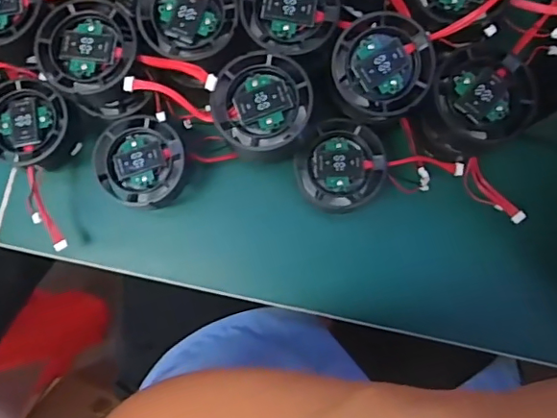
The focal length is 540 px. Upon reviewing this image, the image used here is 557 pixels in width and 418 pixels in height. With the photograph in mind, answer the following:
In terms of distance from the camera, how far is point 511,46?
0.276m

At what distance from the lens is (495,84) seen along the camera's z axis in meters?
0.273

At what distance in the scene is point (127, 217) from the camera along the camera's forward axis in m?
0.356

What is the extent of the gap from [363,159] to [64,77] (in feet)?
0.555

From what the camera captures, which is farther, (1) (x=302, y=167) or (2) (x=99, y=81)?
(1) (x=302, y=167)

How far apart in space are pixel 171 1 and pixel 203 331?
0.288 meters

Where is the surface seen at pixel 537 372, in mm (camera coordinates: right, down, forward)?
(157, 98, 332)

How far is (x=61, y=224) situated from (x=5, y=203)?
0.040 m

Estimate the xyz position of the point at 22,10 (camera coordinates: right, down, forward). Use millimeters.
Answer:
(-139, -109, 288)

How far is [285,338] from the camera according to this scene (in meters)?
0.484

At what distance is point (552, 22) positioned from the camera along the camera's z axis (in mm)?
290

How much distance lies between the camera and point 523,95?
0.898 feet

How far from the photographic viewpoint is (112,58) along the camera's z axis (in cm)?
28.3

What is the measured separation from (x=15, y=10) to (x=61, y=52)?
37 mm

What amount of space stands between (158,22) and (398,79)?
0.430ft

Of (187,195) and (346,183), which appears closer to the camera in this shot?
(346,183)

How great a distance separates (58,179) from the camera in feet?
1.135

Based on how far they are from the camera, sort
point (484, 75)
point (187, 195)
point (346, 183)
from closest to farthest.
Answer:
point (484, 75) → point (346, 183) → point (187, 195)

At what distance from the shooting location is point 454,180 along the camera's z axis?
331mm

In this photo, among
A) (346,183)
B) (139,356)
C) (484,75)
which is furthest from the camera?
(139,356)

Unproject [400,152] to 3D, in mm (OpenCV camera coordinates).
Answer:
(76, -36, 330)

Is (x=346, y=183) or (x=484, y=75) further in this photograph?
(x=346, y=183)

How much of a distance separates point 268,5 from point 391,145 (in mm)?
113
